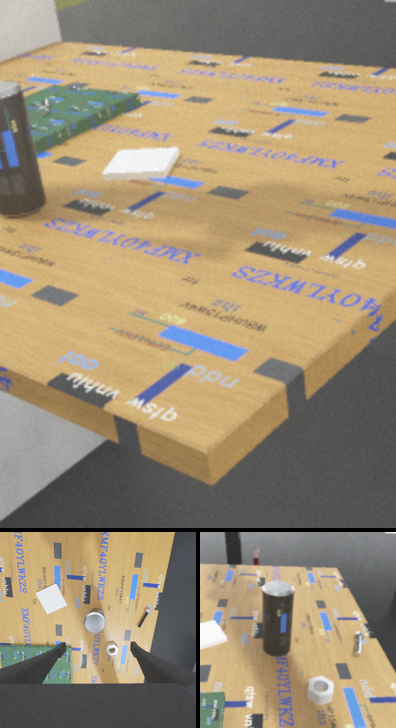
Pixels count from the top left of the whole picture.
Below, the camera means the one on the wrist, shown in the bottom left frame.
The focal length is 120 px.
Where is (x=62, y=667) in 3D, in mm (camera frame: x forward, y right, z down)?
(436, -131, 138)

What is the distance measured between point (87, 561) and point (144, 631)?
0.298m

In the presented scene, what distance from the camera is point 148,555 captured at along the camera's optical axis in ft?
1.141

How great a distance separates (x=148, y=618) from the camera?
1.311 feet

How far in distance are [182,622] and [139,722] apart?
1.573 m

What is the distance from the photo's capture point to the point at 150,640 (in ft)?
1.380

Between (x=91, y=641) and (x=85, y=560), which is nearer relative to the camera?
(x=85, y=560)

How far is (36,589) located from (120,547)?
0.287 m

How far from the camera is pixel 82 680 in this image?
0.470m

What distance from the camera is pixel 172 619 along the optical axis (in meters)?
1.262

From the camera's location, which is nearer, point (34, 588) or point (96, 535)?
point (96, 535)

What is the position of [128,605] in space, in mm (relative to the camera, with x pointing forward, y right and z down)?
(389, 106, -84)

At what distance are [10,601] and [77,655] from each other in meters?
0.281

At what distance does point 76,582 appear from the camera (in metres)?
0.373

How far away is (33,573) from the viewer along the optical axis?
369 mm

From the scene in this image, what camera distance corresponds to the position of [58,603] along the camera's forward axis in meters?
0.382

